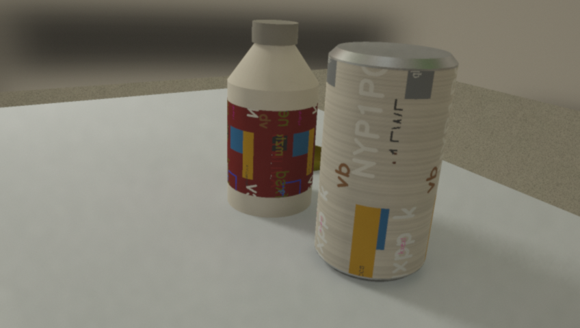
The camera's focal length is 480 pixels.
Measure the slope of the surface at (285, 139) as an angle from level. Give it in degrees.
90
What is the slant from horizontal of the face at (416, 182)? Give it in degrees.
90
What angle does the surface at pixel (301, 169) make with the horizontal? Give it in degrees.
90
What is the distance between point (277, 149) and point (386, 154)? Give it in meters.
0.10
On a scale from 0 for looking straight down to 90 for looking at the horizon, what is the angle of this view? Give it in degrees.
69
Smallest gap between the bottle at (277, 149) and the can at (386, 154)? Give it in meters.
0.03
